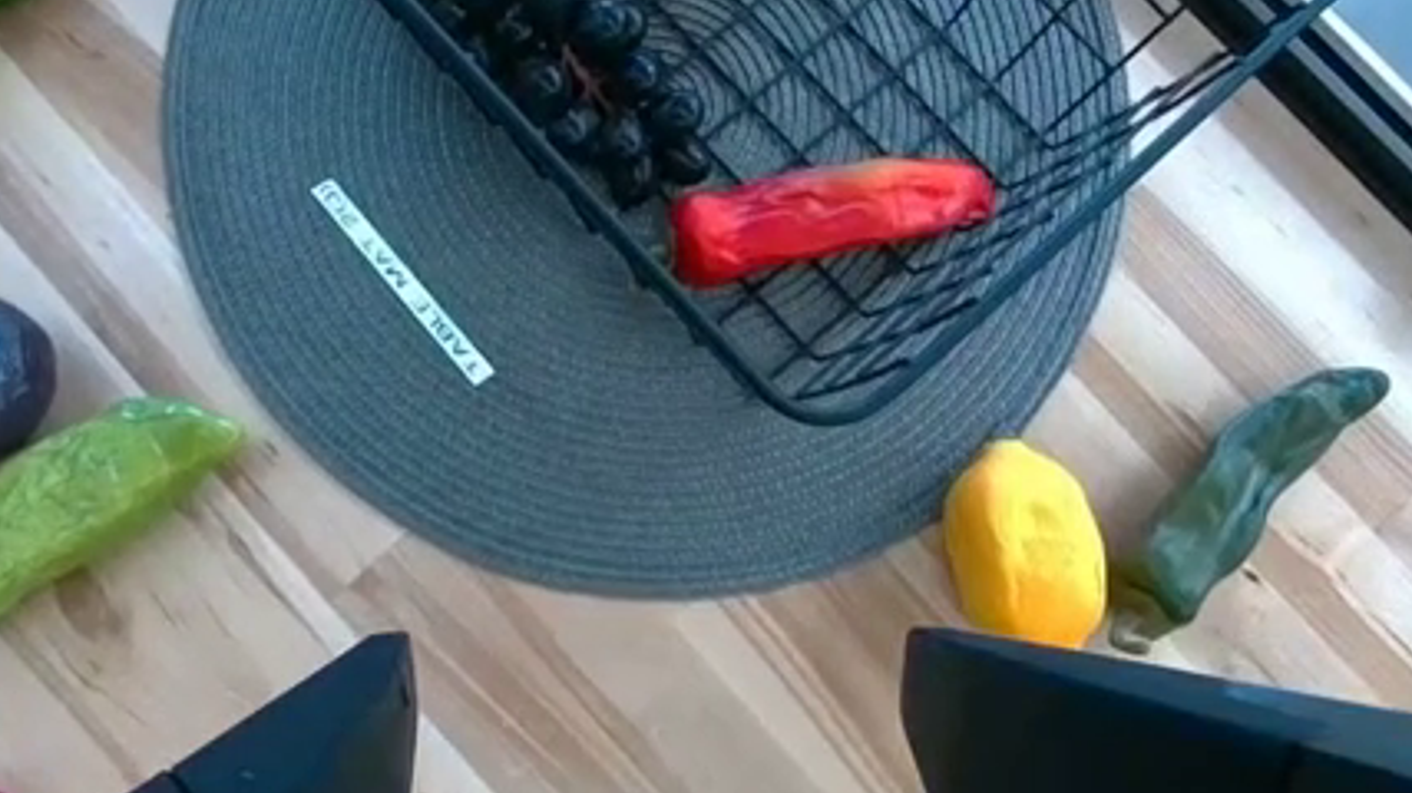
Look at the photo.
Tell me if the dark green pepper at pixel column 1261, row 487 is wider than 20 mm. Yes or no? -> yes
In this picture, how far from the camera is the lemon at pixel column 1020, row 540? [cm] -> 35.4
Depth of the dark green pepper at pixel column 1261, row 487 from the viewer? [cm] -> 37.5
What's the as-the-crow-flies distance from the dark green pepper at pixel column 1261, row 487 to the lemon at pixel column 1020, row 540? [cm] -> 9.9
